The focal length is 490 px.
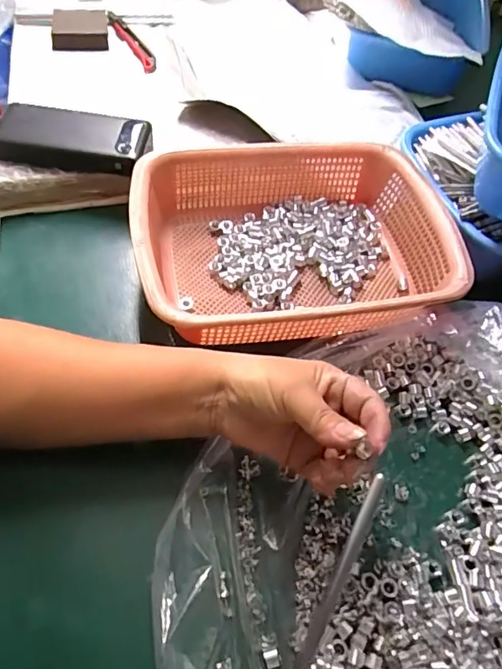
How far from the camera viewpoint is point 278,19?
0.79 m

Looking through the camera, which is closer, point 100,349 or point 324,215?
point 100,349

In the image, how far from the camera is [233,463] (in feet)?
1.30

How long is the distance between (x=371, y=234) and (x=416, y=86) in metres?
0.32

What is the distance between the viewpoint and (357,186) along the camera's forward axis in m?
0.55

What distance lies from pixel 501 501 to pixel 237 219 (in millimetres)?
368

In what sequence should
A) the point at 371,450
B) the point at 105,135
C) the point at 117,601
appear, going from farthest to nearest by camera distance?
1. the point at 105,135
2. the point at 117,601
3. the point at 371,450

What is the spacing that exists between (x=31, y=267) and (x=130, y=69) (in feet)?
1.24

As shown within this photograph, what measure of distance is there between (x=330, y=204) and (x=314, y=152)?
0.06m

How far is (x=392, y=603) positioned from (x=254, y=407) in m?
0.17

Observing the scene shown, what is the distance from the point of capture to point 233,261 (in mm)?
498

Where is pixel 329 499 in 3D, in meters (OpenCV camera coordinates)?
(0.061, 0.128, 0.388)

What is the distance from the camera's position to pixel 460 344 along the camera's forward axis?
17.82 inches

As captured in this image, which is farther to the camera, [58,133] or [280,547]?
[58,133]

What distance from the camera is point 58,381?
0.34 meters

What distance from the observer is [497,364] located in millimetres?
444

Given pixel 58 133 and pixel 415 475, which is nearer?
pixel 415 475

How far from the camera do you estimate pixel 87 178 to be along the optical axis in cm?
51.5

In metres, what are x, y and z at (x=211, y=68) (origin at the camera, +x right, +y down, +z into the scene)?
(-0.065, -0.434, 0.794)

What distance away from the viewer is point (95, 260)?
50.0cm

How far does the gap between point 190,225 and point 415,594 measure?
396 millimetres

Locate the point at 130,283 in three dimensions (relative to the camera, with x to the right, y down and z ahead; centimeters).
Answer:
(-11.9, -5.1, 48.9)

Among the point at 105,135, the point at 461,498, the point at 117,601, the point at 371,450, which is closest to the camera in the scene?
the point at 371,450
